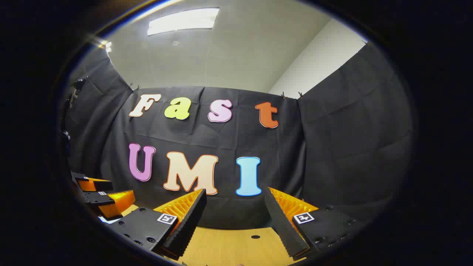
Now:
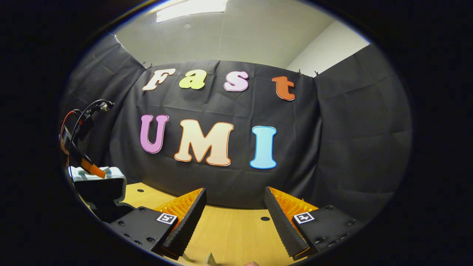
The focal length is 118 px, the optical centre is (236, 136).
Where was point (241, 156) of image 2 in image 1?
[227, 185]
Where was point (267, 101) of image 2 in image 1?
[250, 130]
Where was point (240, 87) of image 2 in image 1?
[224, 117]
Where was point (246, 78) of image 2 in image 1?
[229, 107]
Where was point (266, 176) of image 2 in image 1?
[252, 202]
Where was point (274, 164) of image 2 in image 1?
[259, 191]
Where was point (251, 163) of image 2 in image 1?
[237, 191]
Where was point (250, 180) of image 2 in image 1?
[237, 206]
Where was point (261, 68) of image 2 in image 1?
[244, 94]
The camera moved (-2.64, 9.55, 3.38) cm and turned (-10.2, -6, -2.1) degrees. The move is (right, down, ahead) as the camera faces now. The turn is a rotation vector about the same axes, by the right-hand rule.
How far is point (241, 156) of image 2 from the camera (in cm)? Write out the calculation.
Same point in image 1: (227, 185)
Lens distortion: too large to triangulate
Depth ≈ 71.9 cm
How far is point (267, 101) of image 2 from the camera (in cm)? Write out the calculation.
Same point in image 1: (250, 130)
Lens distortion: too large to triangulate
Depth ≈ 83.1 cm
